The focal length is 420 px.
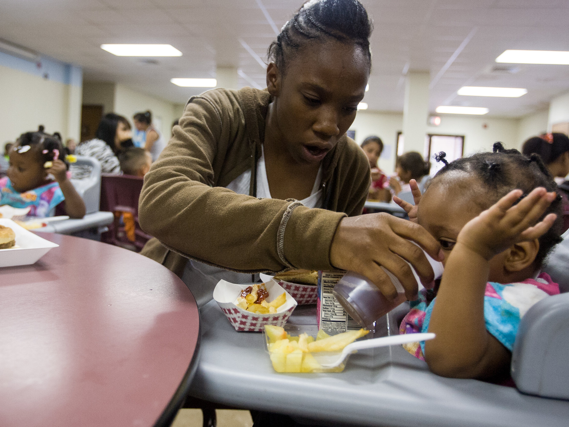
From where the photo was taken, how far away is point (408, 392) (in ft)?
1.68

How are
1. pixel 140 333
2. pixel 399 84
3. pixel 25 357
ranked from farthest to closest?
pixel 399 84 → pixel 140 333 → pixel 25 357

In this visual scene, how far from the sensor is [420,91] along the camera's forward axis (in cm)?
800

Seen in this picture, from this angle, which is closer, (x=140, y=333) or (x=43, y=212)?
(x=140, y=333)

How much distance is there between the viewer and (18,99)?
7974 millimetres

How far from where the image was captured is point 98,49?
7662mm

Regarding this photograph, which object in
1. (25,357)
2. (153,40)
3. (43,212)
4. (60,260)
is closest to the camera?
(25,357)

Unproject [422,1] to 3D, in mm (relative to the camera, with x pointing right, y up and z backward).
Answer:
(1532, 2353, -4744)

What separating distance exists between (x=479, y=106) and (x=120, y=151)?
33.8ft

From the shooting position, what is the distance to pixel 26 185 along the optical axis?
2417 mm

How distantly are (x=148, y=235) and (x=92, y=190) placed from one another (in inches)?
23.6

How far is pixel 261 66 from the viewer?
8.08 metres

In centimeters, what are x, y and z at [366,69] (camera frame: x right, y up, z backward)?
(19, 34, -101)

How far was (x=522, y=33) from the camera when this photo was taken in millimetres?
5648

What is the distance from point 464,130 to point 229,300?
14.6 m

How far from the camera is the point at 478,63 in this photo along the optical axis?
7215 millimetres

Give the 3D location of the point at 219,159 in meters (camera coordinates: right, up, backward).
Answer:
(-0.18, 0.15, -1.15)

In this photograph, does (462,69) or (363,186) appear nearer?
(363,186)

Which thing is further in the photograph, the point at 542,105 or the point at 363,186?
the point at 542,105

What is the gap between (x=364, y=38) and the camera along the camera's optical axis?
3.42 feet

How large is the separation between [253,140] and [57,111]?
9325 millimetres

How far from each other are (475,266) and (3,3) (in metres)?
7.07

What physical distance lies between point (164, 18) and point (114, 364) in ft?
20.3
